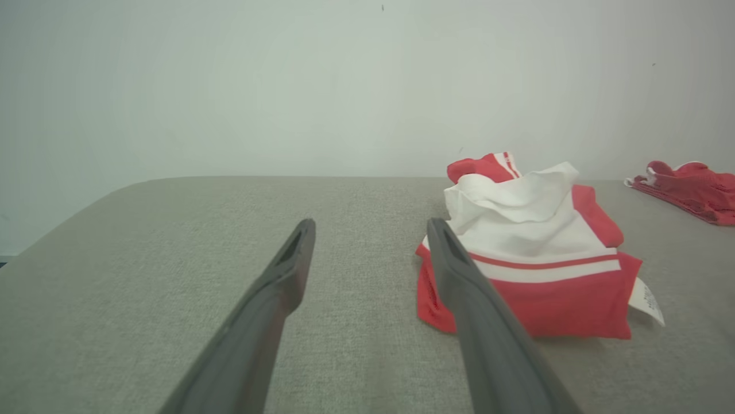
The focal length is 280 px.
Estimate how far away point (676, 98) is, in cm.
59.6
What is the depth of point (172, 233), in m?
0.29
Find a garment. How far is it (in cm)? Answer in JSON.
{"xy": [540, 236], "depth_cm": 18.9}
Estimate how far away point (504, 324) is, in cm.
6.7
